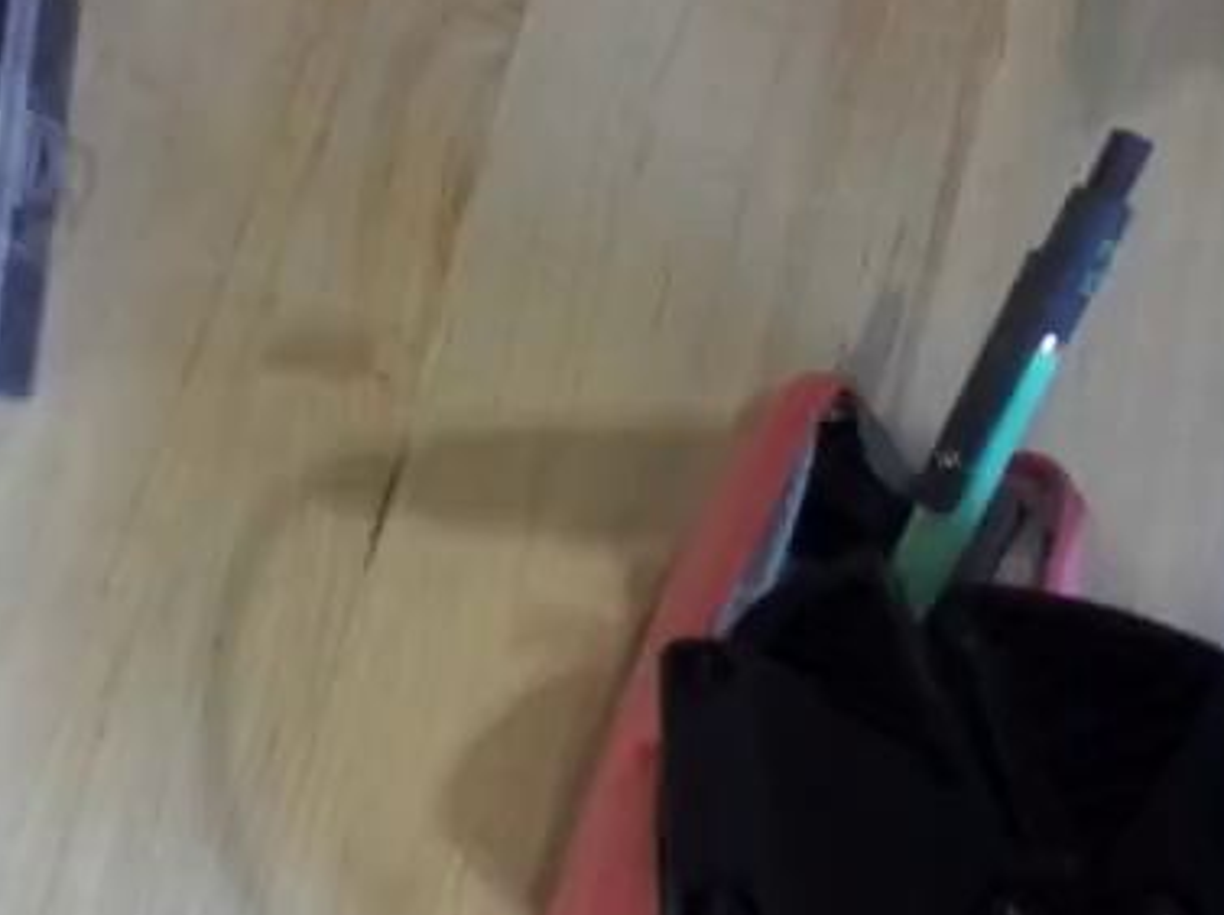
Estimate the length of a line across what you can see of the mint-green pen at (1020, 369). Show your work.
Physical size: about 1.3 cm
Endpoints: (981, 350), (1051, 385)
Size in the image = sqrt((1051 - 981)^2 + (385 - 350)^2) = 78 px
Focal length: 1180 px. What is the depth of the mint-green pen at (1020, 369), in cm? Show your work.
Depth = focal length * physical size / size in the image = 1180 * 1.3 / 78 = 19.7 cm
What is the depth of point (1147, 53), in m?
0.351
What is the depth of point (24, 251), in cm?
32.7
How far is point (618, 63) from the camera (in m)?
0.350
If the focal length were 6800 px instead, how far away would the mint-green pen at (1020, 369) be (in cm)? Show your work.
Depth = focal length * physical size / size in the image = 6800 * 1.3 / 78 = 113.3 cm
